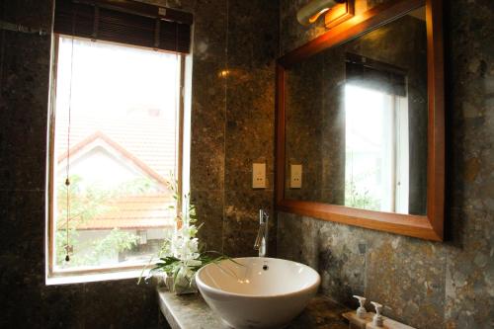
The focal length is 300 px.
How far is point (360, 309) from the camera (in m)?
1.033
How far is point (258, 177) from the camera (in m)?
1.611
